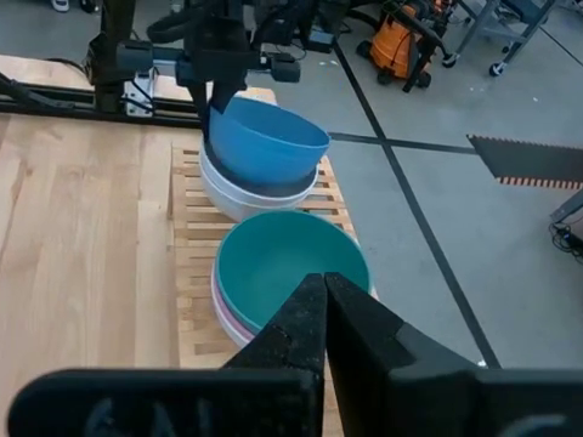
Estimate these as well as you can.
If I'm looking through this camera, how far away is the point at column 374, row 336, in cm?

6.9 cm

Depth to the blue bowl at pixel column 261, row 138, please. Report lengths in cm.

41.8 cm

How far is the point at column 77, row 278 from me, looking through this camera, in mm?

584 mm

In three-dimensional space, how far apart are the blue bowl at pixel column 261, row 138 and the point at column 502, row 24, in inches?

163.9 in

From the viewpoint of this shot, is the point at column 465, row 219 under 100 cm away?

No

